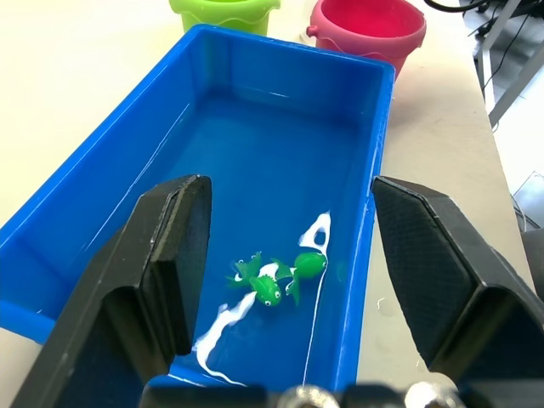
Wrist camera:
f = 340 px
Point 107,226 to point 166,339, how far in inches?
roughly 7.2 inches
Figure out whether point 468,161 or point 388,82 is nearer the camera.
point 388,82
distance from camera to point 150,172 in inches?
roughly 10.0 inches
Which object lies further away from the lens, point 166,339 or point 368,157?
point 368,157
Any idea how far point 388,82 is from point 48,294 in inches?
roughly 10.8 inches
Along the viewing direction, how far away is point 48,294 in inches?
roughly 7.2 inches
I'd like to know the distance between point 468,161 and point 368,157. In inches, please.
roughly 6.8 inches
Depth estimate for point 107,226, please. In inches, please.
roughly 8.8 inches
